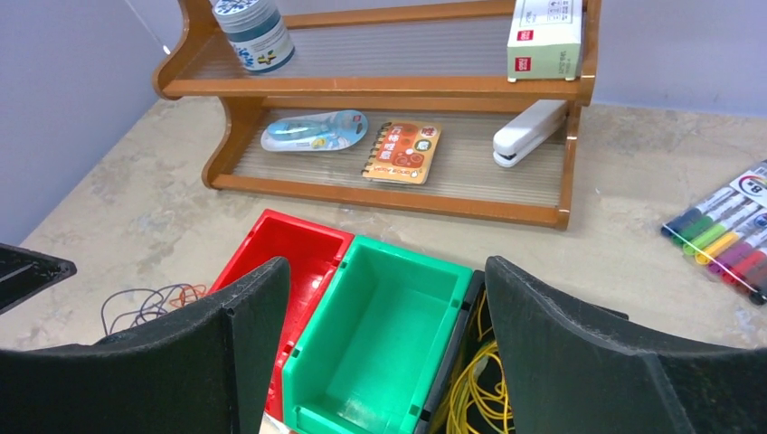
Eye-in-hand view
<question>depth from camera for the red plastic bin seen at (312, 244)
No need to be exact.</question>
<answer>436 millimetres</answer>
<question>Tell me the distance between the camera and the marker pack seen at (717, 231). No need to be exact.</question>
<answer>373 millimetres</answer>
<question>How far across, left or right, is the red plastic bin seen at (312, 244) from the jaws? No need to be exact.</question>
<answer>Left 85 millimetres</answer>
